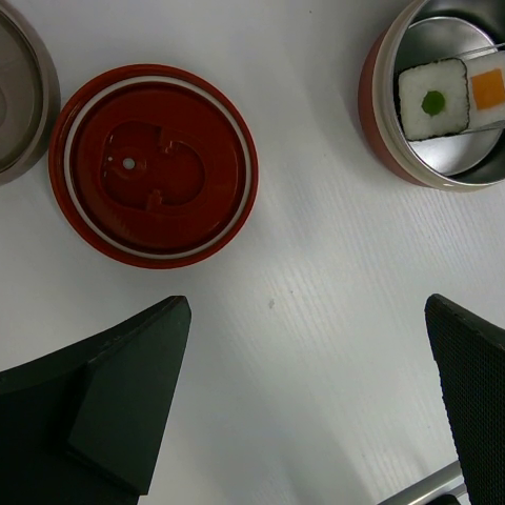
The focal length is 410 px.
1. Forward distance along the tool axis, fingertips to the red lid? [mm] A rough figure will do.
119
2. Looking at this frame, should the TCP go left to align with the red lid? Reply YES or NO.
YES
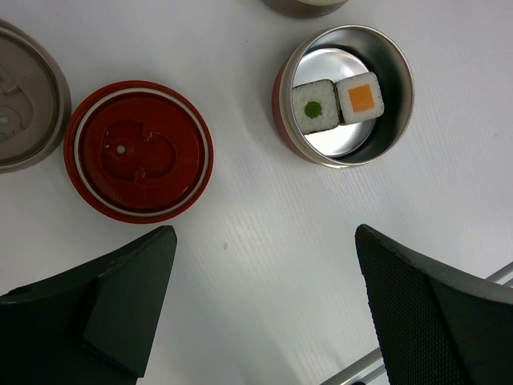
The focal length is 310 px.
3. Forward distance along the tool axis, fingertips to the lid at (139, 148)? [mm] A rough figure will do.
117
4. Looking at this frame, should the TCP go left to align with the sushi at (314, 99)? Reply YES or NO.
NO
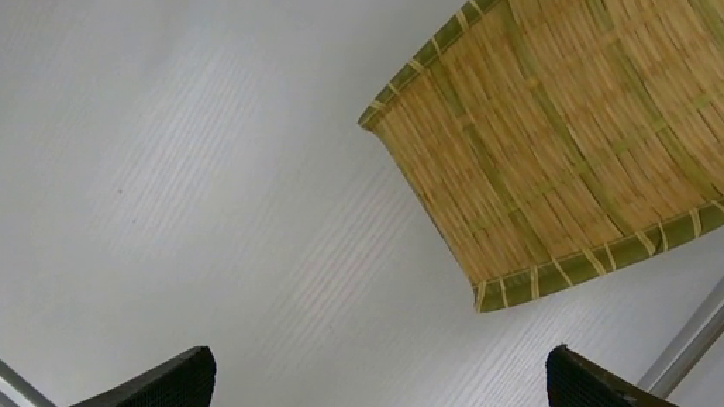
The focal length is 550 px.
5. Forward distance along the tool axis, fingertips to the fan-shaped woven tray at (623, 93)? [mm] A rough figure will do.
186
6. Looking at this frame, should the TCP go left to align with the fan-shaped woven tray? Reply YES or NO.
NO
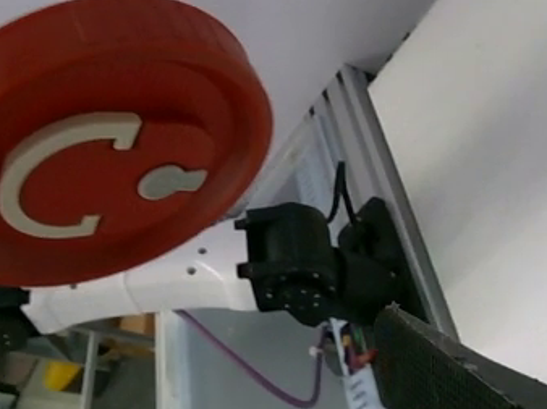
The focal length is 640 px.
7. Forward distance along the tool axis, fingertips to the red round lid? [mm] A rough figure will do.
54
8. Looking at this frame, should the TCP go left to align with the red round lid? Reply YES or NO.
YES
